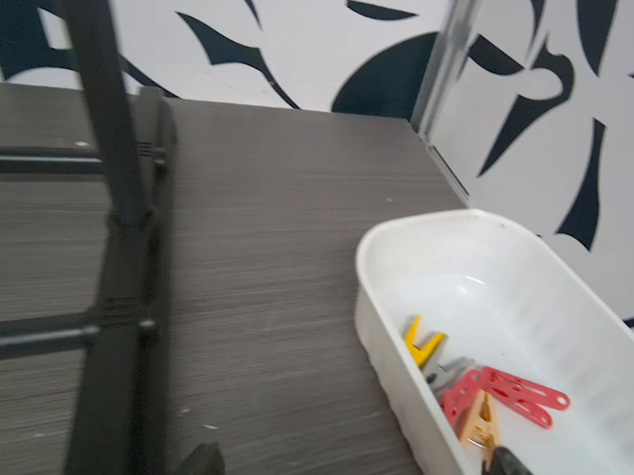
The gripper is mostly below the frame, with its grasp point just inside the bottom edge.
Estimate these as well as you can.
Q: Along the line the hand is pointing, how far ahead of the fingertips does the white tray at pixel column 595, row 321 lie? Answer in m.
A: About 0.158 m.
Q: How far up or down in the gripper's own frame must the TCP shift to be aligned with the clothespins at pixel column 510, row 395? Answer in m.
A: 0.107 m down.
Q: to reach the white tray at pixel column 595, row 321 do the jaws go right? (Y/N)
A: Y.
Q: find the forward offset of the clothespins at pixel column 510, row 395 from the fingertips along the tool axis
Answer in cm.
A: About 12.4 cm.
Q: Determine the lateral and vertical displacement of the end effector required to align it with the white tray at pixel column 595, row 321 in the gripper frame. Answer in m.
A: 0.168 m right; 0.073 m down.
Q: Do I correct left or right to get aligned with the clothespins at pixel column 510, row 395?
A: Right.
